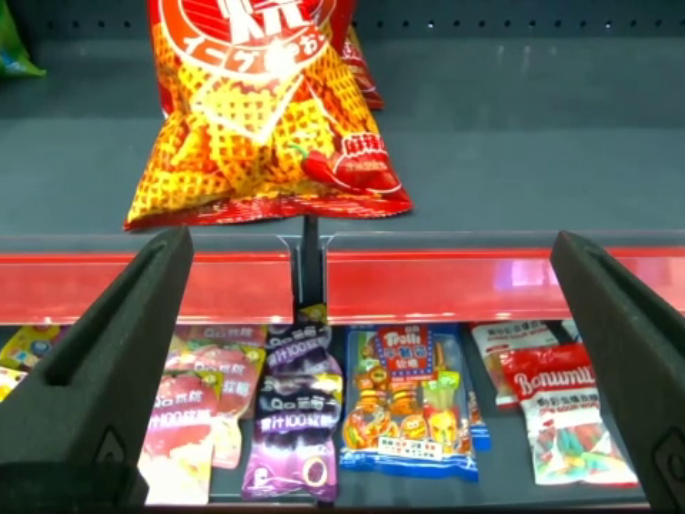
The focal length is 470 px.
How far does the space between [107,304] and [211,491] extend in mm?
536

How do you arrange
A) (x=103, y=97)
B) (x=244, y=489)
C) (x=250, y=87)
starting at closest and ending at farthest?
(x=250, y=87)
(x=103, y=97)
(x=244, y=489)

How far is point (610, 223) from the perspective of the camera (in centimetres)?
29.7

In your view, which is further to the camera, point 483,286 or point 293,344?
point 293,344

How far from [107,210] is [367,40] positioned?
11.48 inches

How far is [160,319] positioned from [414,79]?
1.206 ft

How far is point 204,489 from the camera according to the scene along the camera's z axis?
1.753 ft

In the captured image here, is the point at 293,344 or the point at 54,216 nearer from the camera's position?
the point at 54,216

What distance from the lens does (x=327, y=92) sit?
0.252 m

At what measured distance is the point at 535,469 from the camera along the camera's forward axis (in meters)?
0.576

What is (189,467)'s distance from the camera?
1.765ft

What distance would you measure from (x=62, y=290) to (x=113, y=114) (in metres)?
0.155

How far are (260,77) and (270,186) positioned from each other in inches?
2.30

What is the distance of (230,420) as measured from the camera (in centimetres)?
57.5

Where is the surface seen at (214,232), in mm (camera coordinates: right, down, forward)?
(-76, -15, 278)

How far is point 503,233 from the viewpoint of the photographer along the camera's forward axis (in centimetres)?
28.7

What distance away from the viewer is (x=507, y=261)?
0.284 m

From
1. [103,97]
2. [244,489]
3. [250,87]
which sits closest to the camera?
[250,87]

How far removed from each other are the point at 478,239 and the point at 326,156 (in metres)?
0.108

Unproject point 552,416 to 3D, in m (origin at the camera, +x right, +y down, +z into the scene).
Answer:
(0.271, 0.205, 0.597)

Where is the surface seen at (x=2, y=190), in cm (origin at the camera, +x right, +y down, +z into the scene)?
(-23.5, -4.6, 31.8)

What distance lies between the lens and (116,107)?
383 millimetres
